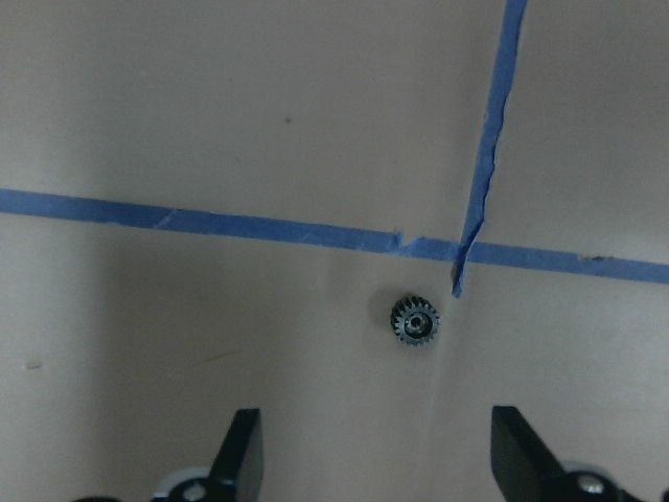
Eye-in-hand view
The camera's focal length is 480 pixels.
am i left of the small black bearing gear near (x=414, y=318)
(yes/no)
Yes.
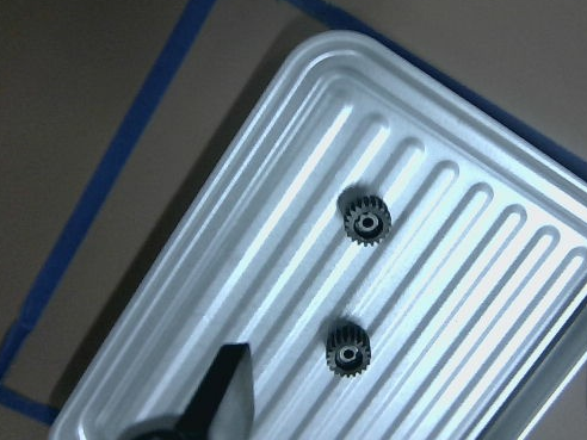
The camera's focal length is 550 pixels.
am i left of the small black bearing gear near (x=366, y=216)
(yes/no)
No.
